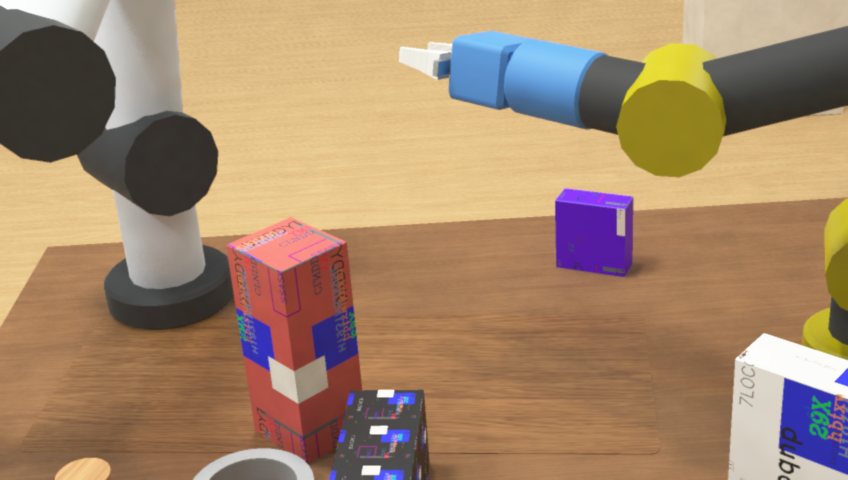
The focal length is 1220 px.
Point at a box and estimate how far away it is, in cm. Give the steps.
Location: (594, 232)
Edges: (594, 192), (594, 272)
Size in pixels = 272 - 192 = 80 px
Physical size ≈ 8.7 cm
Depth = focal length * physical size / size in pixels = 1220 * 8.7 / 80 = 132.7 cm
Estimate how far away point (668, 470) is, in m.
1.006
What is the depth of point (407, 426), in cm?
95.7
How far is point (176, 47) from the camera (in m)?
1.199
